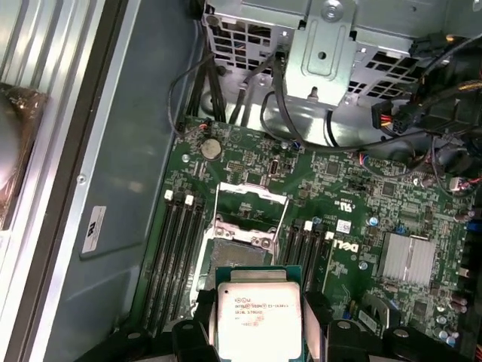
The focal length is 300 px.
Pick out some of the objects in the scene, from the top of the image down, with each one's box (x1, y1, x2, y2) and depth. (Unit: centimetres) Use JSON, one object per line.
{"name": "metal bracket", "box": [285, 0, 356, 108], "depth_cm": 22.5}
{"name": "black cable", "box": [420, 32, 482, 79], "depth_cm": 20.6}
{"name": "black cable", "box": [167, 53, 214, 138], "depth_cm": 29.7}
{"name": "black cable", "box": [229, 57, 273, 124], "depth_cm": 31.9}
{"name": "black cable", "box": [273, 59, 426, 153], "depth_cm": 23.5}
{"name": "green motherboard", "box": [131, 123, 471, 338], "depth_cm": 29.4}
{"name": "black cable", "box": [361, 148, 431, 180], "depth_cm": 28.4}
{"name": "metal bracket", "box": [212, 183, 289, 262], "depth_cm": 28.6}
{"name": "black memory slot", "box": [148, 201, 183, 330], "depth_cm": 29.6}
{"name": "black memory slot", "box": [142, 201, 175, 324], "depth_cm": 29.7}
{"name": "black memory slot", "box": [170, 204, 203, 320], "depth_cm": 29.3}
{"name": "black memory slot", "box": [157, 206, 194, 331], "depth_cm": 29.3}
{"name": "black memory slot", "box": [279, 225, 298, 265], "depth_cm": 28.8}
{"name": "black memory slot", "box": [304, 230, 324, 291], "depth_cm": 28.3}
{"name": "silver heatsink", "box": [378, 233, 436, 286], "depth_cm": 27.7}

